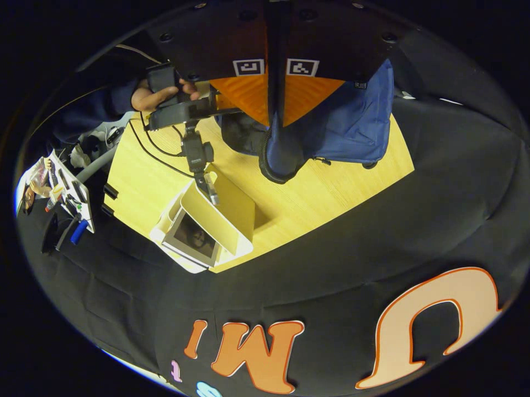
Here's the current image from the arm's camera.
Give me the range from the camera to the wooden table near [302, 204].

62.7 centimetres.

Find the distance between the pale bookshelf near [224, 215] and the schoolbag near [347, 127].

39.9 centimetres.

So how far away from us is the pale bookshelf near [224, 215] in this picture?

46.8 centimetres.

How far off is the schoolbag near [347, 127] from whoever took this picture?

34.2 centimetres.

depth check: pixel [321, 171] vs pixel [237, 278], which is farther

Pixel [237, 278].

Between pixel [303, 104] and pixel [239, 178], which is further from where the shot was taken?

Pixel [239, 178].

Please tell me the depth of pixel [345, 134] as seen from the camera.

35.2 centimetres.

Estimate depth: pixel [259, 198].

62.9 centimetres.

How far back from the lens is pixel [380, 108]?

29.0 centimetres.

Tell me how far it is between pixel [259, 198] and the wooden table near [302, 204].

15.9 centimetres.

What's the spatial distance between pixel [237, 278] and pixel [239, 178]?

56.3 centimetres.

